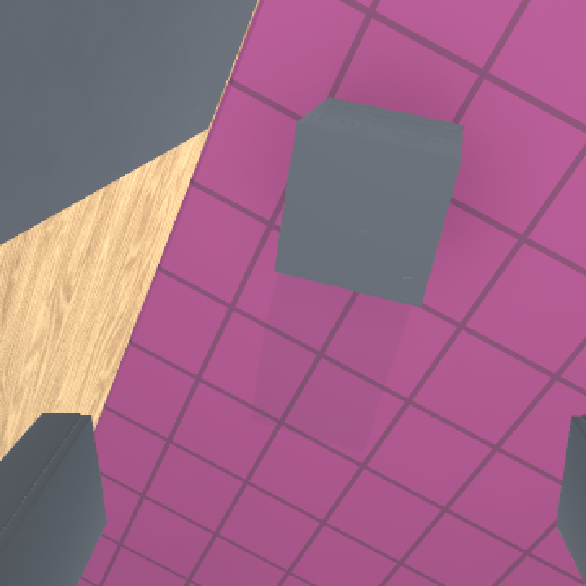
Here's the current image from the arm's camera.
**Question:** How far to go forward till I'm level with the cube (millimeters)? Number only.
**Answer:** 77

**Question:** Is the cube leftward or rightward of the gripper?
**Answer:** right

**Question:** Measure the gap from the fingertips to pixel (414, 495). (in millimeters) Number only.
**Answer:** 173

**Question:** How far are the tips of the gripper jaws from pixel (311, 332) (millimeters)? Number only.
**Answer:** 137

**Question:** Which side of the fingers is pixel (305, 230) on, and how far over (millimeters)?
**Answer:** left 7

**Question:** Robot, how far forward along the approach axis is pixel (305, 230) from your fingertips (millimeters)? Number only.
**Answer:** 82

